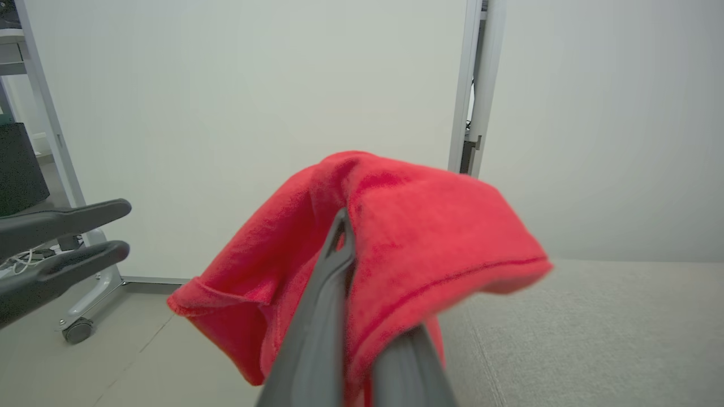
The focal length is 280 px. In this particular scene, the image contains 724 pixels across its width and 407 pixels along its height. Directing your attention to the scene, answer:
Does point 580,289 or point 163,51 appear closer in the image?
point 580,289

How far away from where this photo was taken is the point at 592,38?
54.9 cm

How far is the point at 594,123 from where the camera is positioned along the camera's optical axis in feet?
2.014

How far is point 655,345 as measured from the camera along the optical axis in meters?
0.265

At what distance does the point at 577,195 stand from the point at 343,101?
62.6 cm

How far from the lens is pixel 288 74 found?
1.976 ft

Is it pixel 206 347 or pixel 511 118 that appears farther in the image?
pixel 206 347

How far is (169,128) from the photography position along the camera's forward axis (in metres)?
0.656

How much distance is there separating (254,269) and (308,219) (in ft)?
0.111

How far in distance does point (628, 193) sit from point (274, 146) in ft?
2.932

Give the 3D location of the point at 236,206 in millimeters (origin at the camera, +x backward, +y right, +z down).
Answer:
(-728, -322, 13)

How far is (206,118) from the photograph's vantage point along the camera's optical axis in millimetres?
643

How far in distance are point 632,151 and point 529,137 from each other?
0.263 metres

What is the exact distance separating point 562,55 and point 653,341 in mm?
556

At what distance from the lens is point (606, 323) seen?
11.80 inches

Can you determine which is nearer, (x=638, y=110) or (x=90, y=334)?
(x=638, y=110)

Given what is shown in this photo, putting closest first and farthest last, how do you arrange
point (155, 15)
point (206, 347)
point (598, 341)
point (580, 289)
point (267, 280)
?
point (267, 280), point (598, 341), point (580, 289), point (155, 15), point (206, 347)

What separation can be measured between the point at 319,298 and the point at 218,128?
2.284 ft

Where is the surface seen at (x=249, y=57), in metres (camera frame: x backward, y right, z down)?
(-0.592, -0.237, -0.311)

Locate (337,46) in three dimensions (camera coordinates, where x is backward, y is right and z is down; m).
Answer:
(-0.578, -0.045, -0.327)

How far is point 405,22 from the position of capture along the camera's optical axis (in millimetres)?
557

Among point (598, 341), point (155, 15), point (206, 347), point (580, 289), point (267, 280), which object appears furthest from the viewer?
point (206, 347)

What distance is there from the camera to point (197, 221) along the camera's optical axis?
0.749 metres
